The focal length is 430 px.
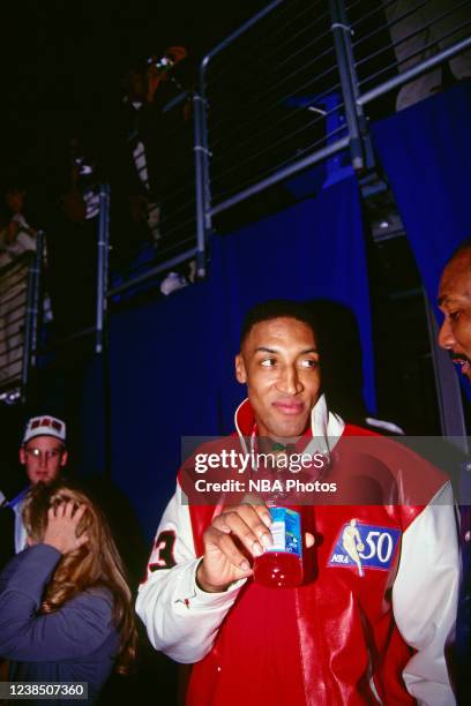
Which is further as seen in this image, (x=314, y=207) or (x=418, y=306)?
(x=418, y=306)

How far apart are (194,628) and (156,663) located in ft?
6.44

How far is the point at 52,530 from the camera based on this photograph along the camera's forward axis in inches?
89.4

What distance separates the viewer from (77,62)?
4.25 meters

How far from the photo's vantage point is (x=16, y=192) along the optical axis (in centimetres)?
507

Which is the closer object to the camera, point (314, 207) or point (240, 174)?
point (314, 207)

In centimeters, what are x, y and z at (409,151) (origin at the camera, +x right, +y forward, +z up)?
(83, 206, 96)

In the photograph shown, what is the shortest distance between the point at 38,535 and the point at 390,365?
2316 mm

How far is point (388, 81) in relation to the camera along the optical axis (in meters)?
2.24

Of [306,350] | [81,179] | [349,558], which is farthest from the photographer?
[81,179]

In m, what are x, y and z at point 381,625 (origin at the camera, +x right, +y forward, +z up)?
(0.46, 1.36, -0.85)

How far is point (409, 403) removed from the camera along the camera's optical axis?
365cm

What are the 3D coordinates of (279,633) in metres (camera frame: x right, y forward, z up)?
(0.13, 1.30, -0.84)

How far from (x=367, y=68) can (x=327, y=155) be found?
1.14 metres

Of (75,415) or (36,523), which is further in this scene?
(75,415)

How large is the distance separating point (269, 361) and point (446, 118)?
1401 mm

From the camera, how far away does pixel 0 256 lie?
5.61 metres

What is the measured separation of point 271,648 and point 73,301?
3.80 m

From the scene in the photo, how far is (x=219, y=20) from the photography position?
327cm

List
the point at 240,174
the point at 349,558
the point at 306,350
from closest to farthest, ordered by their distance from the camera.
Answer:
the point at 349,558 < the point at 306,350 < the point at 240,174

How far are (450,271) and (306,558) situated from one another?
120 cm

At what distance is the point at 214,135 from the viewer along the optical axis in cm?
350

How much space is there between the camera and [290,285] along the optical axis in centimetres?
243
